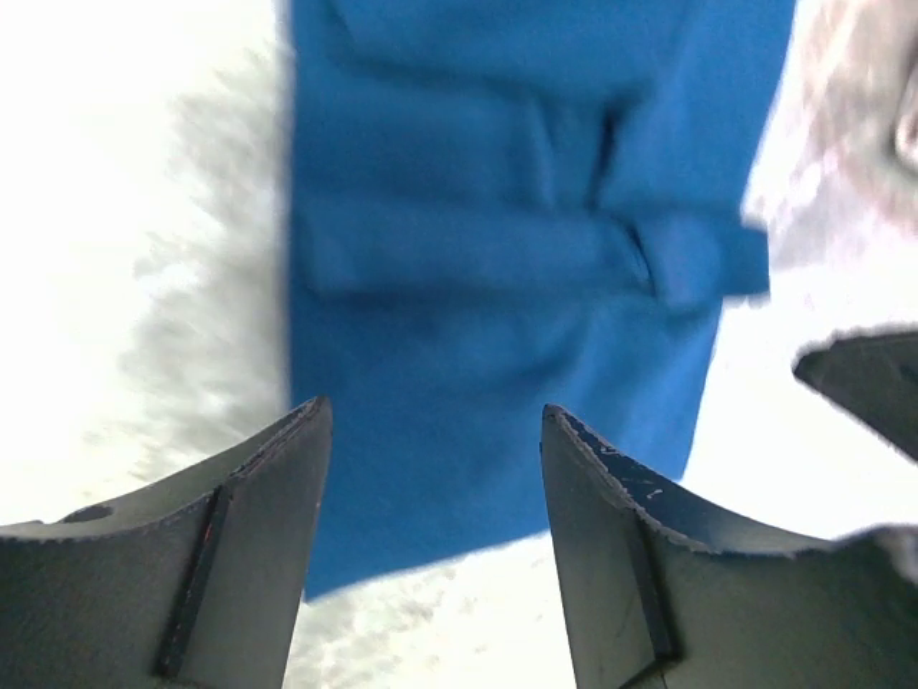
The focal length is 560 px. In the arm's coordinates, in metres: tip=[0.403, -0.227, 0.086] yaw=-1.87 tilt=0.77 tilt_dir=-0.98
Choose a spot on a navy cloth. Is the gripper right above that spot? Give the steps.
Navy cloth: at (521, 171)
Spot straight below the gripper: (350, 351)
Offset right in the image ~ 0.065 m
Offset up in the image ~ 0.062 m
Image right, in the arm's axes = (cos(yaw), sin(yaw)) = (cos(-1.87), sin(-1.87)) = (-0.295, -0.956)
Image up, in the arm's axes = (-sin(yaw), cos(yaw)) = (0.956, -0.295)
Move = offset right * image right + offset up * image up = 0.065 * (-0.295, -0.956) + 0.062 * (0.956, -0.295) = (0.040, -0.080) m
New position = tip + move = (0.403, -0.227) + (0.040, -0.080) = (0.443, -0.307) m
Distance to move = sqrt(0.040**2 + (-0.080)**2) = 0.089 m
Lined up (within 0.02 m)? 0.089 >= 0.02, so no
